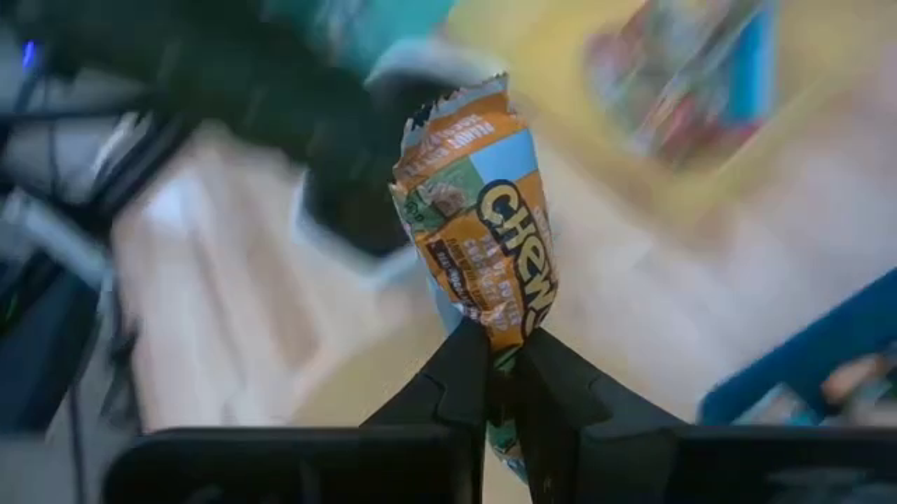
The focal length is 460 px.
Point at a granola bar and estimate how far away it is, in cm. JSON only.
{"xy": [477, 226], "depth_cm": 8.3}
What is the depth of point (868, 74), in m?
0.276
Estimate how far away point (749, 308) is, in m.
0.266
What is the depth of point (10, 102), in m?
0.497
